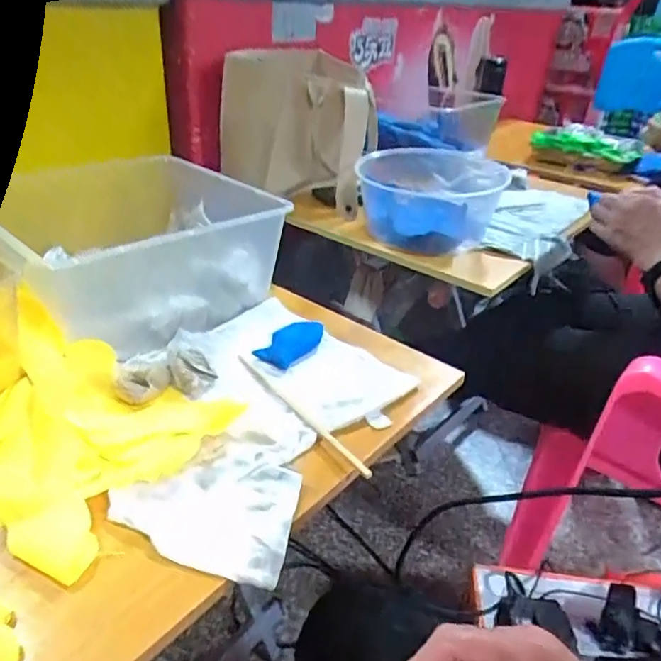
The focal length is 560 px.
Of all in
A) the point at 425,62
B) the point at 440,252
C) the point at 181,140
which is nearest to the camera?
the point at 440,252

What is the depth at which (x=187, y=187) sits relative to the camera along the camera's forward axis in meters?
0.82

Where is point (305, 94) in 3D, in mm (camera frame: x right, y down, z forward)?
(-40, -378, 892)

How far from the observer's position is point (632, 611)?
0.71 meters

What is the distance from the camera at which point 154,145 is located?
3.161ft

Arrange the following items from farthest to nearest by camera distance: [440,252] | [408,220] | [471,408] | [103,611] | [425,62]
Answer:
[425,62]
[471,408]
[408,220]
[440,252]
[103,611]

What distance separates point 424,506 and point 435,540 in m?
0.08

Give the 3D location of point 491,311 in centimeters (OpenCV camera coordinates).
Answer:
(33.2, -3.9, 115.0)

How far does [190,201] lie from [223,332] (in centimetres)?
26.2

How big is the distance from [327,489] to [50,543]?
0.718 ft

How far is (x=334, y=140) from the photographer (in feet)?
3.00

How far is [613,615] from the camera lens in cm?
70.5

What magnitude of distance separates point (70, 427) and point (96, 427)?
0.069ft

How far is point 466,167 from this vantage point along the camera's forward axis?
104.4 cm

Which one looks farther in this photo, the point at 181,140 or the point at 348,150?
the point at 181,140

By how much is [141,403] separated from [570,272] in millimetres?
674

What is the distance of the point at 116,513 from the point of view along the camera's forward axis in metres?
0.44

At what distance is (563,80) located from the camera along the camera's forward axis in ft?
7.85

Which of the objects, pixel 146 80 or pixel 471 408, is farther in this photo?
pixel 471 408

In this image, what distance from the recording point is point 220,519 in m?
0.44

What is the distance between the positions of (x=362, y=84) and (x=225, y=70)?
22.5 centimetres

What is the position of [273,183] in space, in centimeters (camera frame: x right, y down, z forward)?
(-10.4, -26.8, 101.5)

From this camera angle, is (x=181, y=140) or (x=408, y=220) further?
(x=181, y=140)
